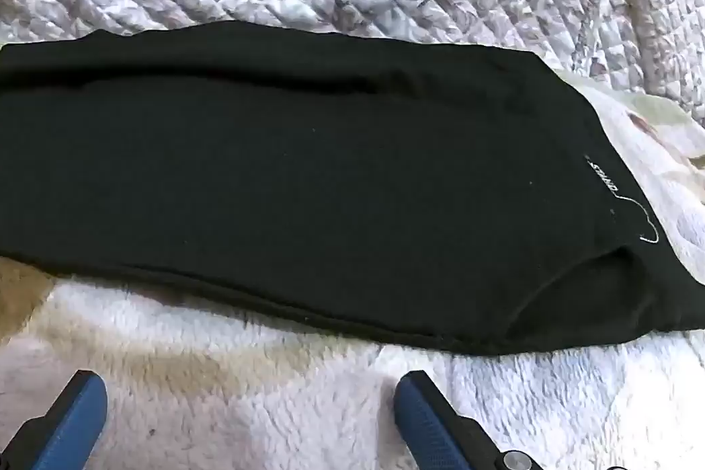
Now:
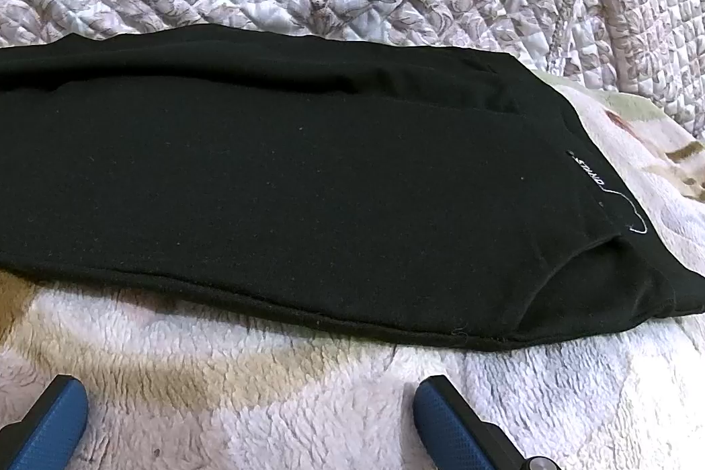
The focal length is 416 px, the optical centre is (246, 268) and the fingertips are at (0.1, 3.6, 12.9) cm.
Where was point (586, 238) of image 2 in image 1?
[592, 247]
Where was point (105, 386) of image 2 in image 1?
[113, 368]
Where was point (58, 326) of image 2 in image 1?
[72, 313]
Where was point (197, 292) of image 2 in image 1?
[201, 288]
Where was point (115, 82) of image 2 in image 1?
[139, 81]
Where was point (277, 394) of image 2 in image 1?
[263, 385]
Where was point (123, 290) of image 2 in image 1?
[134, 282]
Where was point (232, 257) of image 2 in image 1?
[235, 256]
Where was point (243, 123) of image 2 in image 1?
[259, 123]
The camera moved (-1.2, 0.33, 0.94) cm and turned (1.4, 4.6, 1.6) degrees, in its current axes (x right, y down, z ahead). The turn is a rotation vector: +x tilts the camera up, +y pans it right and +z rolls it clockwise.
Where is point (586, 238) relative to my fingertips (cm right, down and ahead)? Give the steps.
Same point in image 1: (592, 247)
Lens distortion: too large to triangulate
Estimated depth ≈ 14.3 cm
Right of the camera ≈ 15.6 cm
Down from the camera ≈ -1.3 cm
From the fingertips = (right, down, depth) - fingertips = (15.6, -1.3, 14.3) - (0.1, 3.6, 12.9) = (15.5, -4.9, 1.4) cm
Is that point where the fingertips would close? no
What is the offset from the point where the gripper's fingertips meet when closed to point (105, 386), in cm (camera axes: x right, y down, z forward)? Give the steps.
Same point in image 1: (113, 368)
Lens distortion: small
With the camera's turn undone = (113, 368) rotated by (-1.4, -4.6, -1.6) degrees = (77, 386)
Shift in x = 77 - 105 = -28 px
Pixels from centre = 77 - 246 = -169 px
Depth = (focal length * move right - pixels from centre * move ahead) / shift = (416 * (-1.2) - (-169) * 0.94) / (-28) = (-499.2 - (-158.86)) / (-28) = -340.34 / (-28) = 12.2 cm
Right of the camera ≈ -4.4 cm
Down from the camera ≈ 3.7 cm
From the fingertips = (right, down, depth) - fingertips = (-4.4, 3.7, 12.2) - (0.1, 3.6, 12.9) = (-4.5, 0.1, -0.7) cm
Is that point where the fingertips would close? maybe
